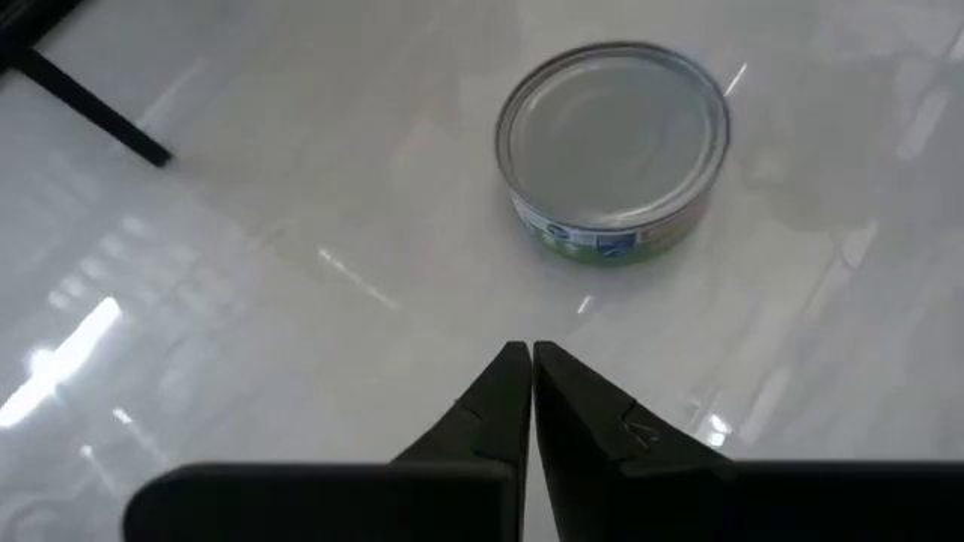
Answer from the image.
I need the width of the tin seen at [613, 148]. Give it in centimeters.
8.4 cm
